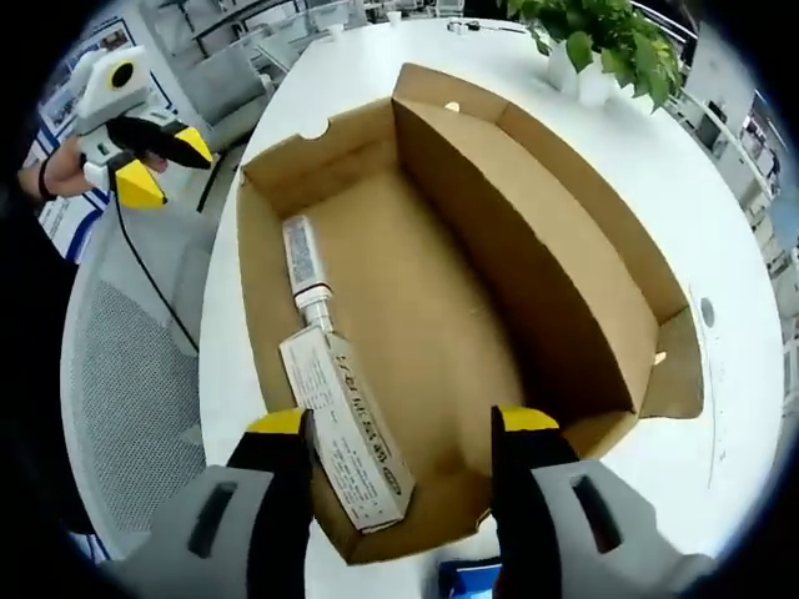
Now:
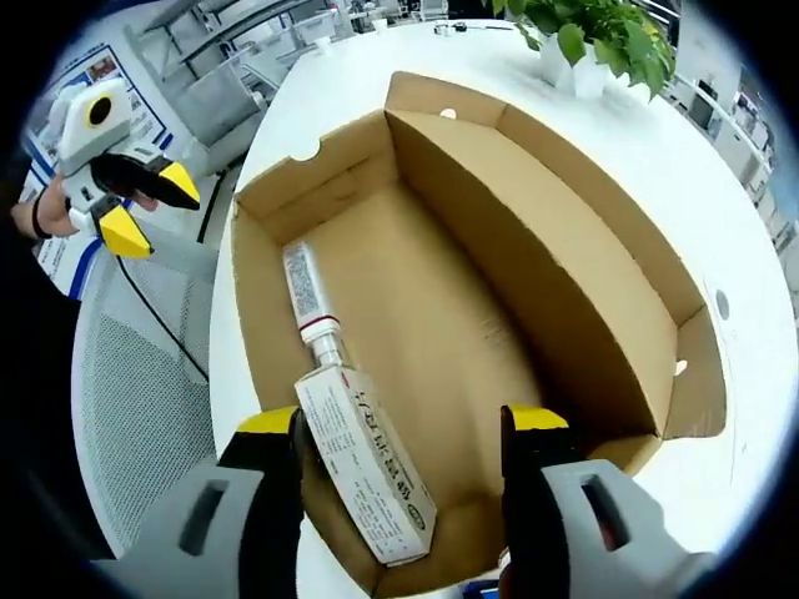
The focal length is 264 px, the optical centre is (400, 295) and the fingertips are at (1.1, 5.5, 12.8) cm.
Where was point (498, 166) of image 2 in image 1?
[496, 159]
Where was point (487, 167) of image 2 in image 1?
[486, 159]
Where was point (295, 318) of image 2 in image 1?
[290, 284]
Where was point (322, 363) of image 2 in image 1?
[310, 326]
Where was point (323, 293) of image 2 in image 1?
[320, 263]
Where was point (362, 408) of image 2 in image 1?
[343, 370]
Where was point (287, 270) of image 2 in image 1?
[287, 239]
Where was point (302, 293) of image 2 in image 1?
[300, 262]
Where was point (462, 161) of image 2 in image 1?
[463, 151]
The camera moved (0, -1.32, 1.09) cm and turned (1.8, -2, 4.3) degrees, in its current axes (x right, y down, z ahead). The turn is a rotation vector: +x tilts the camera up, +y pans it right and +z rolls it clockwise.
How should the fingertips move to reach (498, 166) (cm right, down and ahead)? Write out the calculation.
In image 1: (496, 159)
Lens distortion: too large to triangulate
Depth by eye ≈ 15.4 cm
Right of the camera ≈ 6.6 cm
Down from the camera ≈ -8.7 cm
Offset = (right, down, depth) - fingertips = (6.6, -8.7, 15.4) - (1.1, 5.5, 12.8) = (5.5, -14.2, 2.6) cm
Between the fingers? no
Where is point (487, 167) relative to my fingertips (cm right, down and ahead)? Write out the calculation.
In image 1: (486, 159)
Lens distortion: too large to triangulate
Depth by eye ≈ 14.5 cm
Right of the camera ≈ 5.4 cm
Down from the camera ≈ -8.0 cm
Offset = (right, down, depth) - fingertips = (5.4, -8.0, 14.5) - (1.1, 5.5, 12.8) = (4.3, -13.5, 1.7) cm
Between the fingers? no
